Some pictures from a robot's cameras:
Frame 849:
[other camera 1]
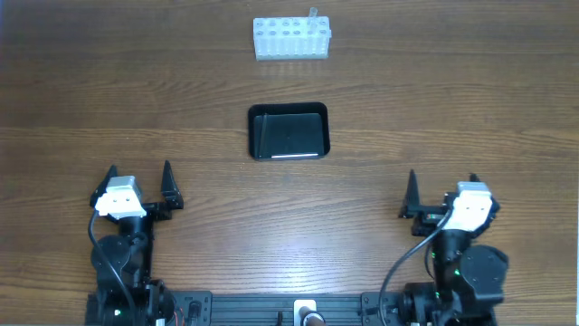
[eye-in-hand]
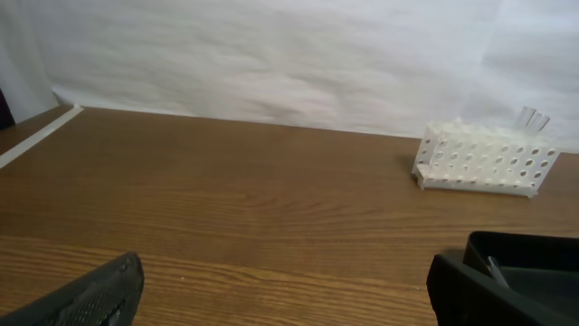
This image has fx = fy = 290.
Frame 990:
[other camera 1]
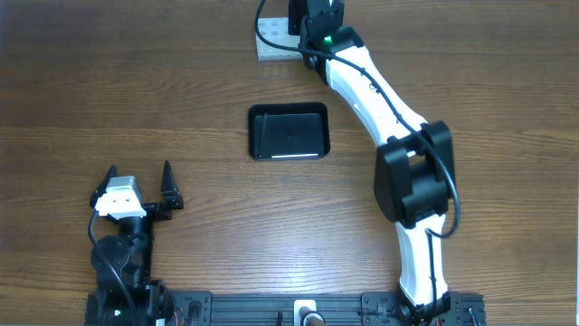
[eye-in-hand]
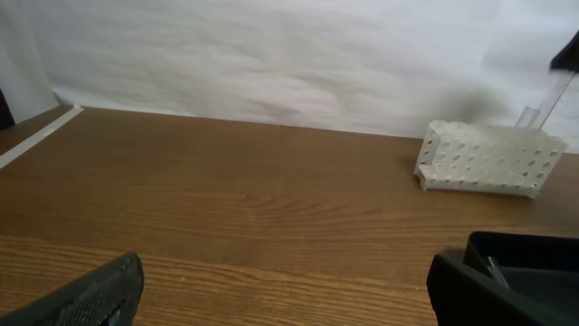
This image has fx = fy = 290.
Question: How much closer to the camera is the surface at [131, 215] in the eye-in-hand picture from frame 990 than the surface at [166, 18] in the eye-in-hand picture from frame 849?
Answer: 0.188 m

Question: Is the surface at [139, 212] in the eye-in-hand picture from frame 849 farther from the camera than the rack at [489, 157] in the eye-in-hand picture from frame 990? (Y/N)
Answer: N

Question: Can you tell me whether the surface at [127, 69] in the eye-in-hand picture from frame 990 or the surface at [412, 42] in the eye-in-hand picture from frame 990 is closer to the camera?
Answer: the surface at [412, 42] in the eye-in-hand picture from frame 990

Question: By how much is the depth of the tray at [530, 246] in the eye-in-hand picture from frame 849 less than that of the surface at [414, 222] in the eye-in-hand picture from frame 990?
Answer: 0.070 m

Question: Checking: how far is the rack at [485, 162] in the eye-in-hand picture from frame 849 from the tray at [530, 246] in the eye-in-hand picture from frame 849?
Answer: 0.155 m

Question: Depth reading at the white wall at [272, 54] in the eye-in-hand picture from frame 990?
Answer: 0.568 m

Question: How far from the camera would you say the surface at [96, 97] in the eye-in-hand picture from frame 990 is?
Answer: 0.655 m

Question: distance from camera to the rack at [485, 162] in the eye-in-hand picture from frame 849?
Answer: 0.437 m

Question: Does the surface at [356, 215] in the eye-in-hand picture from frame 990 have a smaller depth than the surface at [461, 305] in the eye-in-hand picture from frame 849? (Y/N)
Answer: N

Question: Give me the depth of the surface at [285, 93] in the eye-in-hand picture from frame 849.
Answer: 0.606 m

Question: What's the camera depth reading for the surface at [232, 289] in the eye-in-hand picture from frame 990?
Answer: 0.285 m

